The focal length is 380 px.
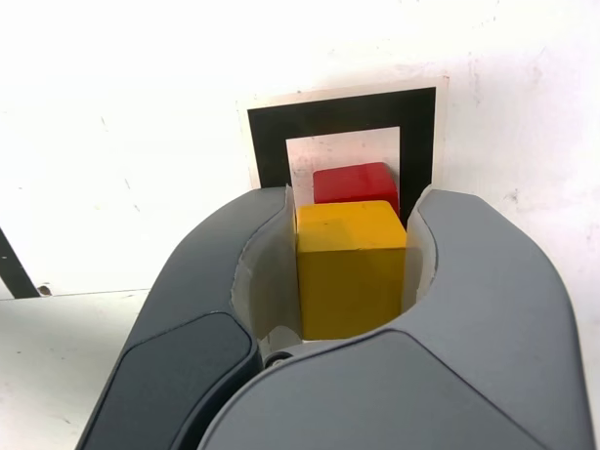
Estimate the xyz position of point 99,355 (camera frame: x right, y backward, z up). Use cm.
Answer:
(-15.5, -29.0, -10.1)

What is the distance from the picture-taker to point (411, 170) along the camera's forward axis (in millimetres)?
215

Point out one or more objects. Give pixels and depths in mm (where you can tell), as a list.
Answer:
- yellow cube (351,268)
- red cube (356,184): 190 mm

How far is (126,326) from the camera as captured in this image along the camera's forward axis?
27.4 centimetres

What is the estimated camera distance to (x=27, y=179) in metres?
0.22

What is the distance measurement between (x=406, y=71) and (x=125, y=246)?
0.639ft

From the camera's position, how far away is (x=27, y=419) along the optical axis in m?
0.33

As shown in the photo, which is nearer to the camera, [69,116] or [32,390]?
[69,116]

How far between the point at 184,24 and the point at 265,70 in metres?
0.04

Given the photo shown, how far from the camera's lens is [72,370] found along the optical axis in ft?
0.98

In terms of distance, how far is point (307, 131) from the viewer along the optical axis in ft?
0.67

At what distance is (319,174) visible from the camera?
211 mm

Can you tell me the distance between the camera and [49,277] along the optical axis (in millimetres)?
254

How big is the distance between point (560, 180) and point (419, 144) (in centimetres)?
8.5

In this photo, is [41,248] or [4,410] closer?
[41,248]

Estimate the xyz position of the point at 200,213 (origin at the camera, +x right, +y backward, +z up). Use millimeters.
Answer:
(-60, -230, 7)

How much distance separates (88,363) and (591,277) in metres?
0.37

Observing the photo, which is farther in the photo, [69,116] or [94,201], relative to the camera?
[94,201]
